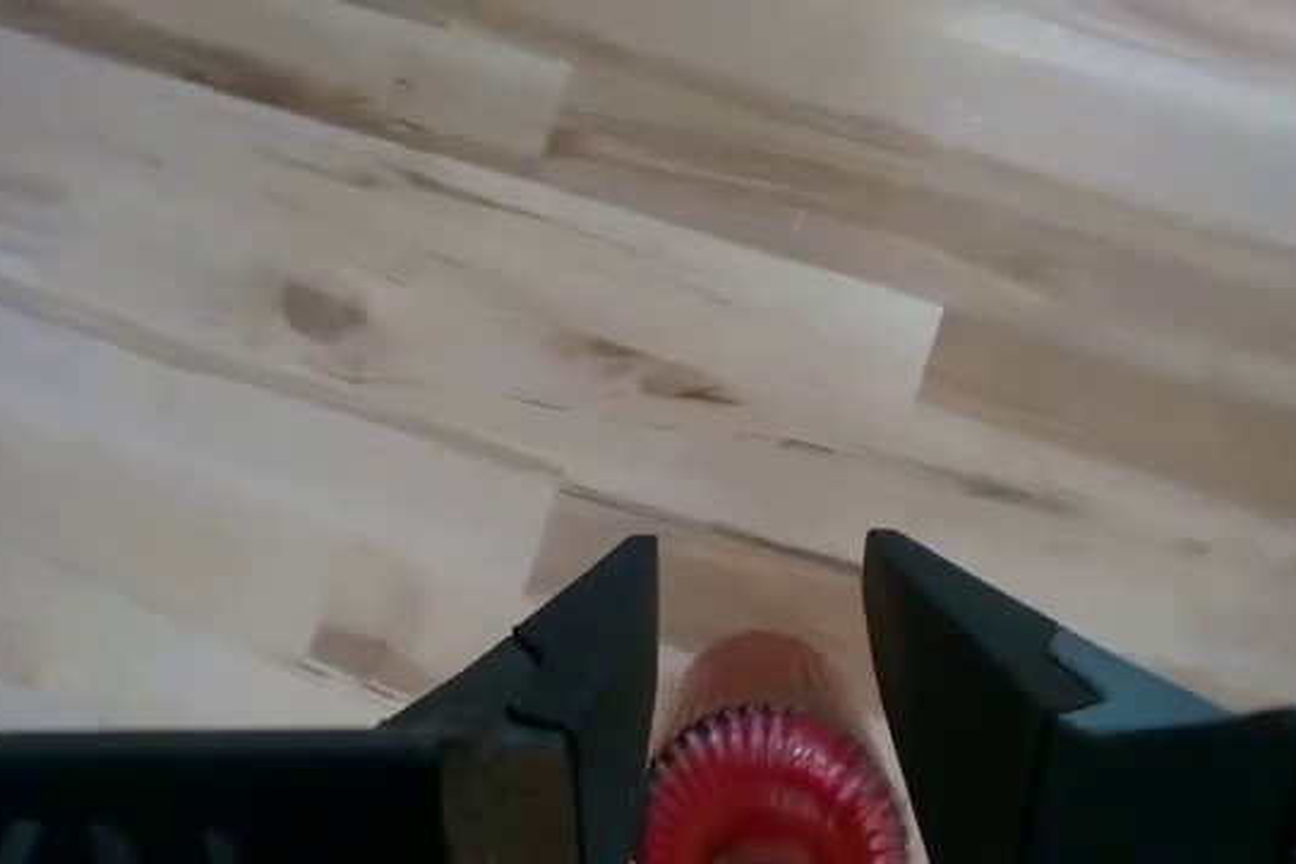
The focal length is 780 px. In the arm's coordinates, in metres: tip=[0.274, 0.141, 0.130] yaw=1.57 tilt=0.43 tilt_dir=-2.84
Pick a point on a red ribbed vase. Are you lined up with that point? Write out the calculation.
Red ribbed vase: at (769, 774)
Going straight down, the gripper lands at: (782, 511)
Error right in the image ≈ -0.001 m
Error up in the image ≈ -0.047 m
Image right, in the arm's axes = (cos(yaw), sin(yaw)) = (cos(1.57), sin(1.57)) = (0.001, 1.000)
Image up, in the arm's axes = (-sin(yaw), cos(yaw)) = (-1.000, 0.001)
Move = error right × image right + error up × image up = -0.001 × (0.001, 1.000) + (-0.047) × (-1.000, 0.001) = (0.047, -0.001) m
Goal = tip + move = (0.274, 0.141) + (0.047, -0.001) = (0.321, 0.140) m
Length of the move = √(0.047² + (-0.001)²) = 0.047 m
Lined up (within 0.02 m)? 0.047 ≥ 0.02, so no
